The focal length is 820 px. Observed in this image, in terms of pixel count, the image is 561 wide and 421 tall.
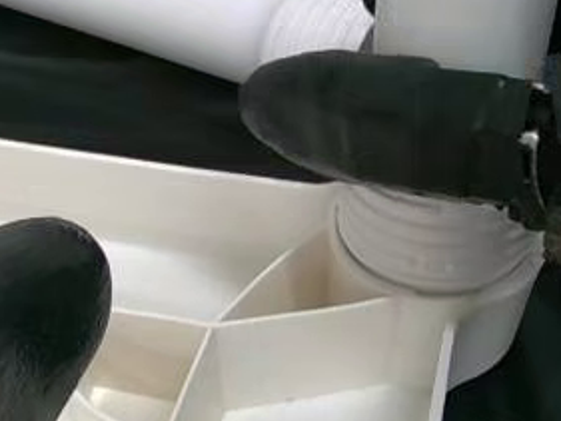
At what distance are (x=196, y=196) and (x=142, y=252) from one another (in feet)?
0.083

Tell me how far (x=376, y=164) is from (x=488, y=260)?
0.048 metres

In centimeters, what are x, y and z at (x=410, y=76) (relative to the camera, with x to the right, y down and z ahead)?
(2.2, -2.3, 13.9)

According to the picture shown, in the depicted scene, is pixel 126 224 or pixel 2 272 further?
pixel 126 224

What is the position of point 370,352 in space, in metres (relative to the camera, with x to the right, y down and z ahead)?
(0.021, 0.033, 0.192)

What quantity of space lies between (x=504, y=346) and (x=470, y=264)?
0.115 feet

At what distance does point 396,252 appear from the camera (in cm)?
18.4

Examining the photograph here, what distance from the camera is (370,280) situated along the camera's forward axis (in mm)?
194

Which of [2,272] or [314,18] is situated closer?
[2,272]

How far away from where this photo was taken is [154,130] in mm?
287

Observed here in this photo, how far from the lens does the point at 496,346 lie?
0.658ft

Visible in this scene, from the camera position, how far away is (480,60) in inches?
5.75

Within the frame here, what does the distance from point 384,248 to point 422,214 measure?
16mm

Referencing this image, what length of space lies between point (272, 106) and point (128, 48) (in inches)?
6.95

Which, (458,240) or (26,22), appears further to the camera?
(26,22)

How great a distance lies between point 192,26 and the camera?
287mm

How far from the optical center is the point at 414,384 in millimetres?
195

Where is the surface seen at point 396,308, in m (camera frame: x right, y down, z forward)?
(0.027, 0.022, 0.188)

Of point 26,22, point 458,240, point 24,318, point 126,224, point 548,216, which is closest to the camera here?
point 24,318

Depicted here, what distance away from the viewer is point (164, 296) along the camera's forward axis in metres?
0.227

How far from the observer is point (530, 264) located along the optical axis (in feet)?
0.637

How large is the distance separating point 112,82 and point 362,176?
17.8 cm

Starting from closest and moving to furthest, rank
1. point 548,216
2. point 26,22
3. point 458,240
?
point 548,216 < point 458,240 < point 26,22
